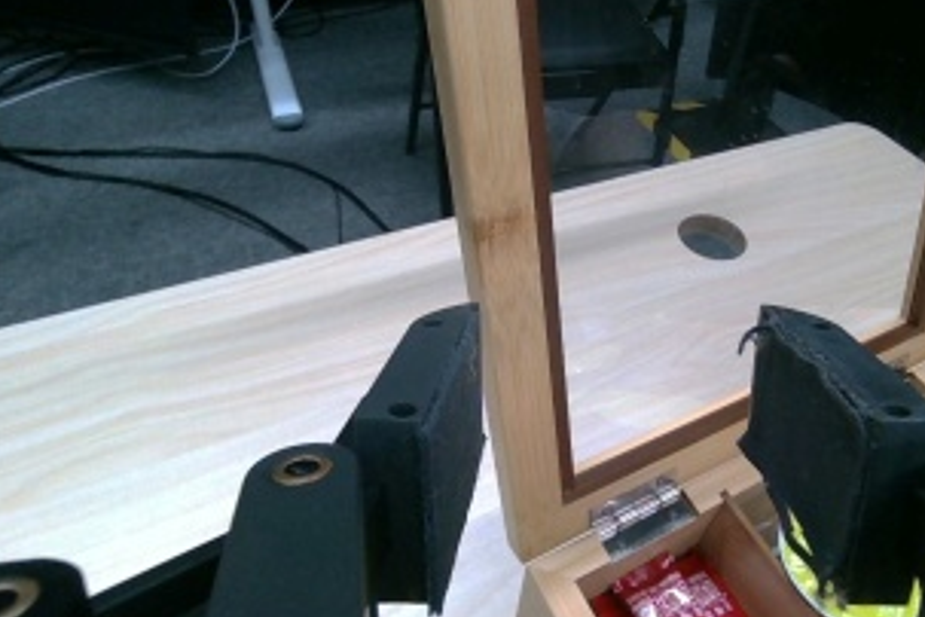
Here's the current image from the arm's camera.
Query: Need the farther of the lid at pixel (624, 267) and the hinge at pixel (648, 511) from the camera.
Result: the hinge
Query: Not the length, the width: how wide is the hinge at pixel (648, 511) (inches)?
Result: 0.7 in
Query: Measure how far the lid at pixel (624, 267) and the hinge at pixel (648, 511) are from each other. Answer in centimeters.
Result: 9.3 cm
